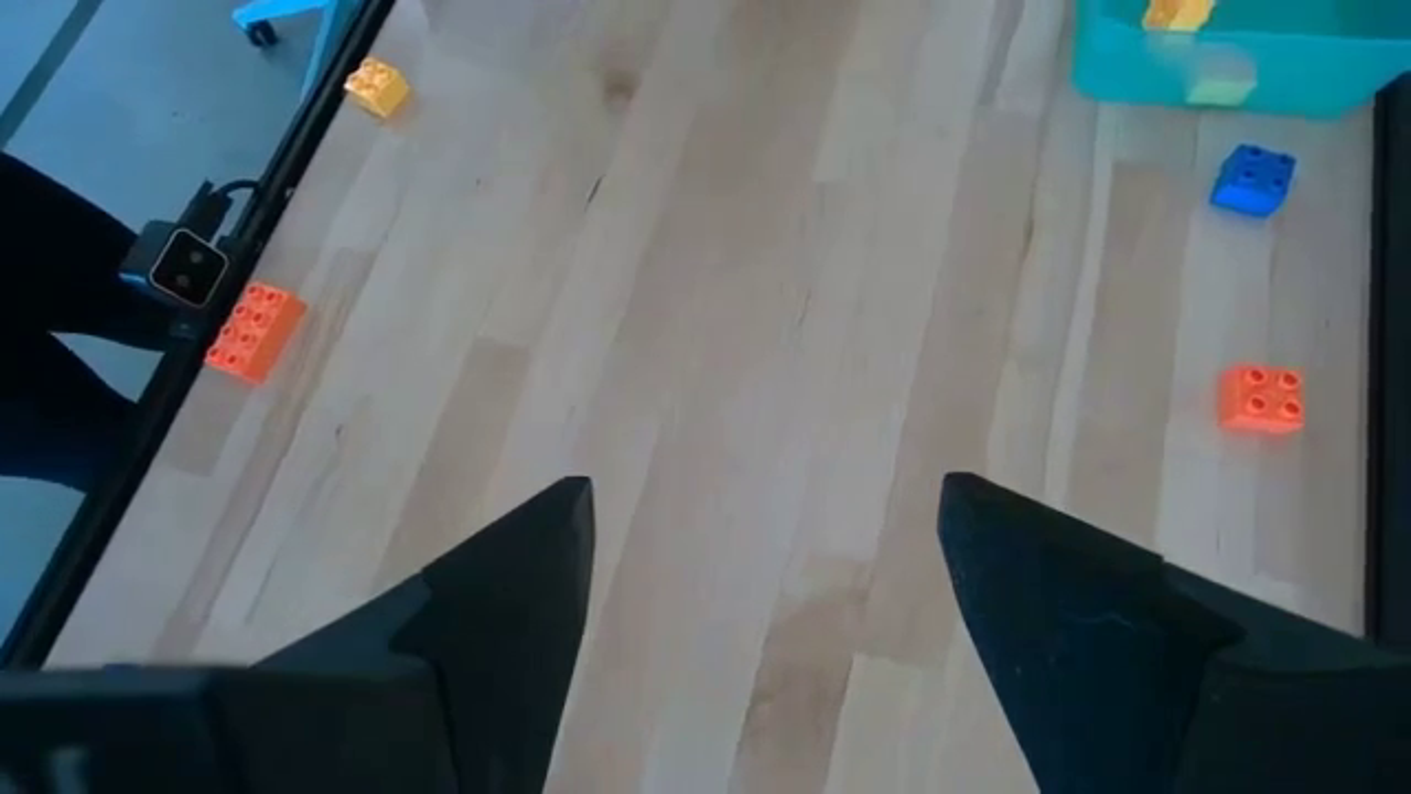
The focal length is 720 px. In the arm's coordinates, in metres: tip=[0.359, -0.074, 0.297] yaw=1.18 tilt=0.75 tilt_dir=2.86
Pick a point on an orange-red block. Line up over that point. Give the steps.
Orange-red block: pixel (1262, 389)
Spot straight below the gripper: (784, 637)
Gap right in the picture ≈ 0.267 m
Gap up in the picture ≈ 0.124 m
Picture right, in the arm's axes = (cos(yaw), sin(yaw)) = (cos(1.18), sin(1.18)) = (0.381, 0.925)
Picture up, in the arm's axes = (-sin(yaw), cos(yaw)) = (-0.925, 0.381)
Move = gap right × picture right + gap up × picture up = 0.267 × (0.381, 0.925) + 0.124 × (-0.925, 0.381) = (-0.013, 0.294) m
Target = tip + move = (0.359, -0.074) + (-0.013, 0.294) = (0.346, 0.220) m
Length of the move = √((-0.013)² + 0.294²) = 0.294 m
Lined up before the move (within 0.02 m)? 0.294 ≥ 0.02, so no
